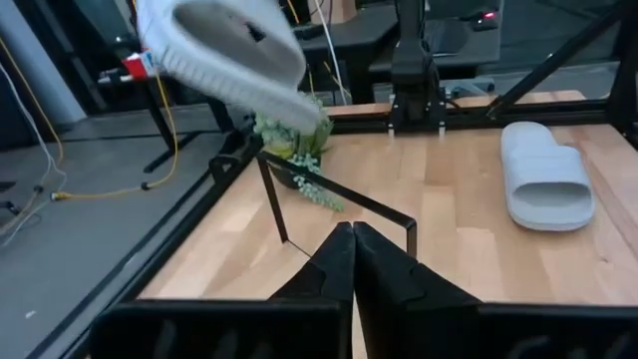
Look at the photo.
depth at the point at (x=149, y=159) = 3.51 meters.
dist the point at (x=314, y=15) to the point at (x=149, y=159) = 2.93 meters.
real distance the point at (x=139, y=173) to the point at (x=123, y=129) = 1.74 meters.
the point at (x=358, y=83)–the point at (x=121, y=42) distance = 4.65 meters.
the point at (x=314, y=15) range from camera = 1.28 meters.
